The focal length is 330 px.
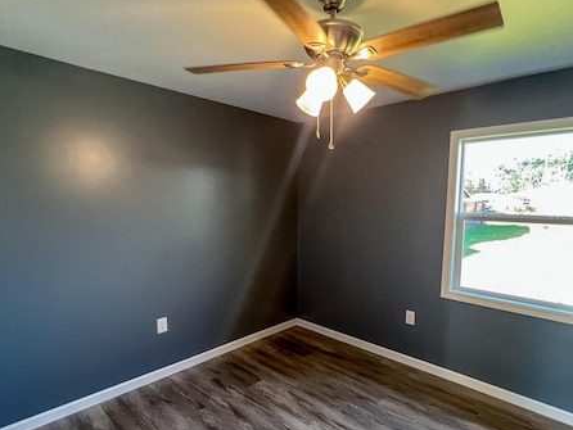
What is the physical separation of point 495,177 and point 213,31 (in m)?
2.09

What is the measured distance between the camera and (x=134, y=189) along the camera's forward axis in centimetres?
252

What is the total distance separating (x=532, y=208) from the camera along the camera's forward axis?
2196mm

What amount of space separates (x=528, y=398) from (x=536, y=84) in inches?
84.4

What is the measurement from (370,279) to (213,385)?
164 cm

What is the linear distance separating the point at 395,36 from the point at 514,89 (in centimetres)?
153

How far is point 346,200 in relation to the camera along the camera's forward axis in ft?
10.7

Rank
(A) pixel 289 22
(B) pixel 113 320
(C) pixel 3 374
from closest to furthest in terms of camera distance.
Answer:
(A) pixel 289 22 → (C) pixel 3 374 → (B) pixel 113 320

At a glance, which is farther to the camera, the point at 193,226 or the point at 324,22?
the point at 193,226

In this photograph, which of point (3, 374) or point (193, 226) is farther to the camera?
point (193, 226)

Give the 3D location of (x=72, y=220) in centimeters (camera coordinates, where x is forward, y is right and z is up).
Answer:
(225, -138, -5)

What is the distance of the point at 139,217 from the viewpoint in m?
2.55

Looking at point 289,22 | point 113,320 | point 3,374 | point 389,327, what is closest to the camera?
point 289,22

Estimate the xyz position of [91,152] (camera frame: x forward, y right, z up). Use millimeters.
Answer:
(2329, -1280, 402)

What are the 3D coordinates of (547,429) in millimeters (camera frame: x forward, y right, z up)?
(1937, 1689, -1387)

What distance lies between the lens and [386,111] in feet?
9.59

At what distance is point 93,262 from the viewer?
2346mm

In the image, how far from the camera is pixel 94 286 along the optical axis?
2350 millimetres

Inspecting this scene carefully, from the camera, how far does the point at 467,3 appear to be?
4.78 feet

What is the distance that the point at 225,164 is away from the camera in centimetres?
306

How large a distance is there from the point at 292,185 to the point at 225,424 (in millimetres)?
2334

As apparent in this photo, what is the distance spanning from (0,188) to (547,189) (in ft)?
11.1

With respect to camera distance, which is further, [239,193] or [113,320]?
[239,193]
